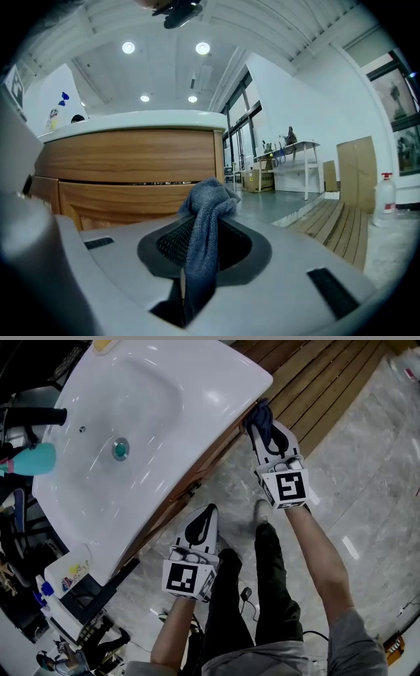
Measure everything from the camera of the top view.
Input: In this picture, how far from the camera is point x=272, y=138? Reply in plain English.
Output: It's 217 centimeters away.
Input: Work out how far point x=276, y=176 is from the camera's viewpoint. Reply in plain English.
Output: 195 centimeters, roughly.
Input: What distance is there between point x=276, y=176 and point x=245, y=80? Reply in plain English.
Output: Close to 427 centimeters.
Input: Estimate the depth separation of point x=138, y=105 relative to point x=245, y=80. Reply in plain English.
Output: Point x=138, y=105 is 172 centimeters farther back.
